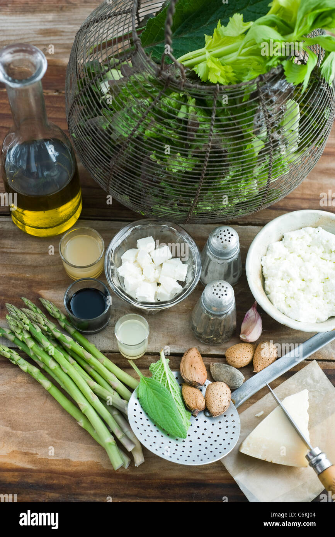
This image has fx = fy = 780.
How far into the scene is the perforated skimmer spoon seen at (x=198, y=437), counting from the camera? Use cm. The camera is 79.1 cm from the perforated skimmer spoon seen at (x=198, y=437).
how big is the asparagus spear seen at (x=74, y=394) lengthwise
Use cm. Probably 19.4 cm.
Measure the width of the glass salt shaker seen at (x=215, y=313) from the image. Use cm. About 4.6 cm, judging by the image.
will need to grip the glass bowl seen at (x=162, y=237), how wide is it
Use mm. 104 mm or so.
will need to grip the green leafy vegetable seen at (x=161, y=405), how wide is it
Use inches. 1.6 in or so.
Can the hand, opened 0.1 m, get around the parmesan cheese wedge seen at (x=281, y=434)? yes
